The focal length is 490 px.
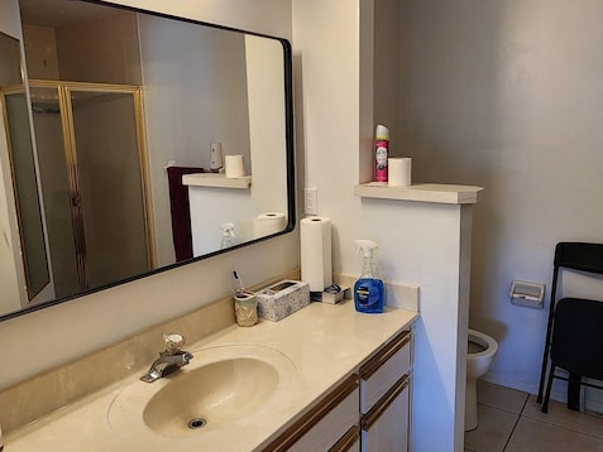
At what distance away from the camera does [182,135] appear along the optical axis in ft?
5.09

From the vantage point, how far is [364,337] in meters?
1.61

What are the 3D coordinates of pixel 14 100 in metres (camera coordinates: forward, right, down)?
(1.12, -0.66, -0.29)

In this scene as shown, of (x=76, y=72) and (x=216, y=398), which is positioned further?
(x=216, y=398)

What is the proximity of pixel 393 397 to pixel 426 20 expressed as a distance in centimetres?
205

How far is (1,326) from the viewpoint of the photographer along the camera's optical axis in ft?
3.68

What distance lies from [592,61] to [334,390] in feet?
6.56

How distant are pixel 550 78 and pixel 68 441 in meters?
2.51

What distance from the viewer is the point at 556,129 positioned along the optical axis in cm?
245

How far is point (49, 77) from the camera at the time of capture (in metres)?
1.19

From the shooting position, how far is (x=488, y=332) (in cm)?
282

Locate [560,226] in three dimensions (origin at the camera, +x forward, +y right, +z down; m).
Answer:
(2.52, 1.31, 0.00)

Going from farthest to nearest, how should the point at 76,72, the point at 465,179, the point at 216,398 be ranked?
the point at 465,179 > the point at 216,398 > the point at 76,72

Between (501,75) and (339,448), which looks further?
(501,75)

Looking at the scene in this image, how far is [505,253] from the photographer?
8.86ft

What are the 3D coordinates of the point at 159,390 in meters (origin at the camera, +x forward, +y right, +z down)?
(1.32, -0.38, 0.44)

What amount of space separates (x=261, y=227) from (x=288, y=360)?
590mm

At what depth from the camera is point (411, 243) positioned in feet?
5.99

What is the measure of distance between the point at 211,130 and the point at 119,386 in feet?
2.79

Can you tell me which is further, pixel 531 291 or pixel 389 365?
pixel 531 291

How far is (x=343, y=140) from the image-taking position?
6.30ft

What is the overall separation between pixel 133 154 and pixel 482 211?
6.50 feet

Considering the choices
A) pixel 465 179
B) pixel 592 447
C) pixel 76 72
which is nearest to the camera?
pixel 76 72
